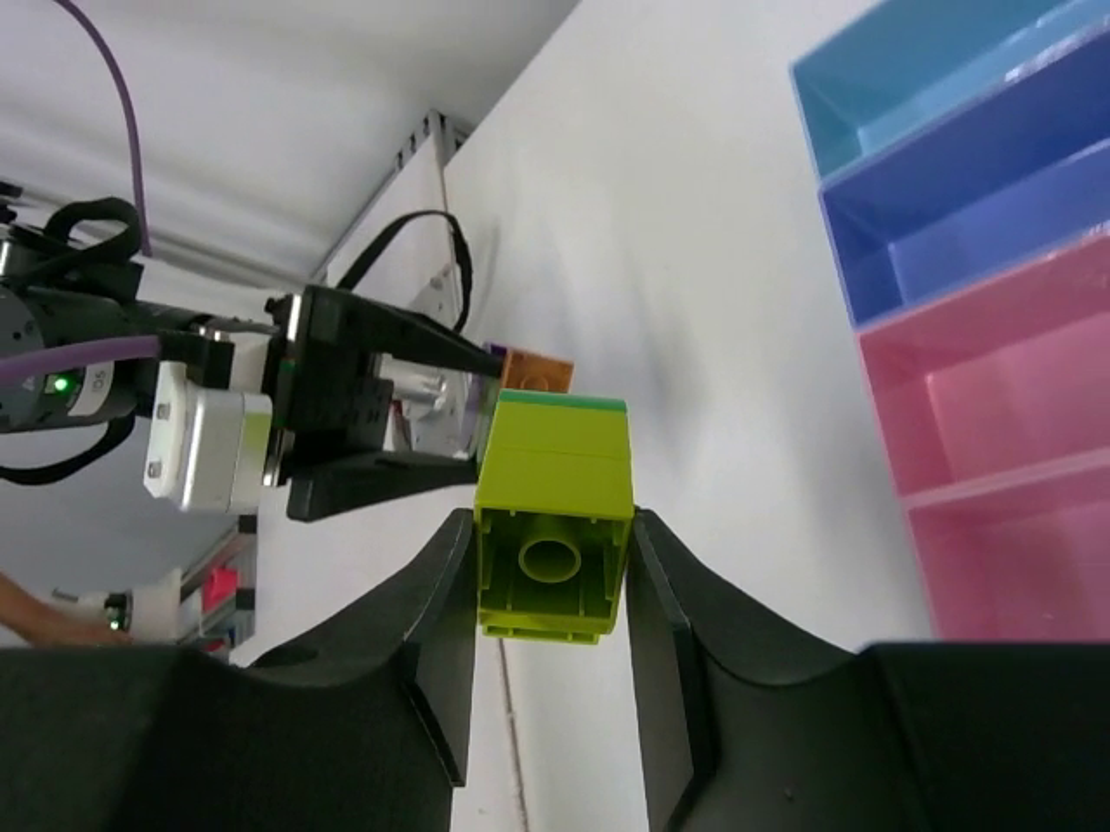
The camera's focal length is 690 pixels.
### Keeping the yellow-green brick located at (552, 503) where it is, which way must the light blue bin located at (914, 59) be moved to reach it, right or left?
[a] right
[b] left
b

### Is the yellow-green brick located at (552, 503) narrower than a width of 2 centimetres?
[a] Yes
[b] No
b

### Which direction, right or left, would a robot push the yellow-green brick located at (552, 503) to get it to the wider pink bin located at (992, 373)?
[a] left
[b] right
b

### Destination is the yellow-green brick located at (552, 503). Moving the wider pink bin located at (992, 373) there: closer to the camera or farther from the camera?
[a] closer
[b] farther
a

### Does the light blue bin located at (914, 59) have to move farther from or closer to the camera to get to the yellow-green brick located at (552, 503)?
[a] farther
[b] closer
b

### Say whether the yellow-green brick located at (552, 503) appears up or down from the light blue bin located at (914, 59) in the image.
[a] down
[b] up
a

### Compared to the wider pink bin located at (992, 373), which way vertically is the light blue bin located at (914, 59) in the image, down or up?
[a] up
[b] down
a

